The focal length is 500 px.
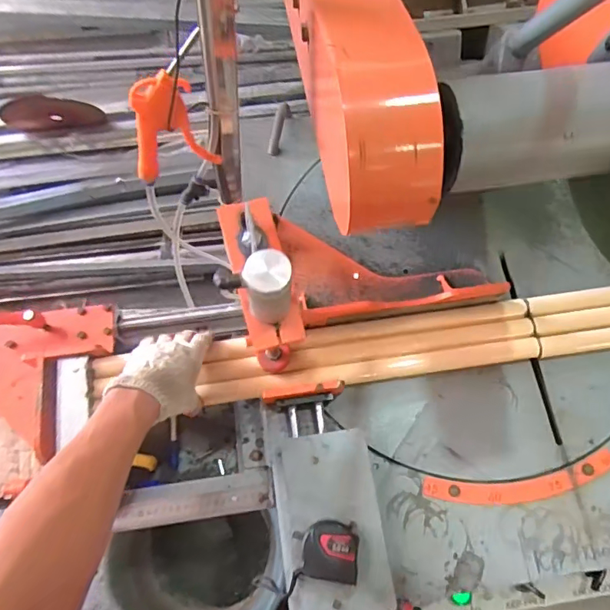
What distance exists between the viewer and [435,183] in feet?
1.100

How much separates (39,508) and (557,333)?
0.616 meters

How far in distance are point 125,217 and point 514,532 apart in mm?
1244

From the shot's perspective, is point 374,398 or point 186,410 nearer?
point 186,410

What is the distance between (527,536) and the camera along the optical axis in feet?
1.986

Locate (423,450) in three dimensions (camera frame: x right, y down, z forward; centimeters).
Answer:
(15.3, 18.7, 63.9)

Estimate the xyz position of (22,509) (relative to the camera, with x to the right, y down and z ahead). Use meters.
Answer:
(-0.192, 0.139, 0.337)

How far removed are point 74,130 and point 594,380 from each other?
1.358 meters

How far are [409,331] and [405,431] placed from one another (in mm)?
132

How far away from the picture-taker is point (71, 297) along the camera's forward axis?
1.430 m

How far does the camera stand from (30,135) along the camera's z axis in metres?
1.372

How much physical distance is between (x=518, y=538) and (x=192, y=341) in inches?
18.39

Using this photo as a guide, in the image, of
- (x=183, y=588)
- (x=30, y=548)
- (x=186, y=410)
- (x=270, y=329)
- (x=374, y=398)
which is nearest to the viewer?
(x=30, y=548)

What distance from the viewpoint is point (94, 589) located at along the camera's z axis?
1.131 m

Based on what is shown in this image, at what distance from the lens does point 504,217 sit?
2.507 feet

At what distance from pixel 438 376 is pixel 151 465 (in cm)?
41.4

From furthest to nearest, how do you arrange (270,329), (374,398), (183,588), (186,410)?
(183,588), (374,398), (186,410), (270,329)

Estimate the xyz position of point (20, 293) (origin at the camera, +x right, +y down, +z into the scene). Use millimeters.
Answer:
(-785, -33, 1369)

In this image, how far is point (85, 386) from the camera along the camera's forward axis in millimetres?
634

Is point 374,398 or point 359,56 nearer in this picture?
point 359,56

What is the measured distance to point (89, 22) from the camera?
1421 mm

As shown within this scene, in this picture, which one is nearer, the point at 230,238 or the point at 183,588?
the point at 230,238

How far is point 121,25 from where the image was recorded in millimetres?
1444
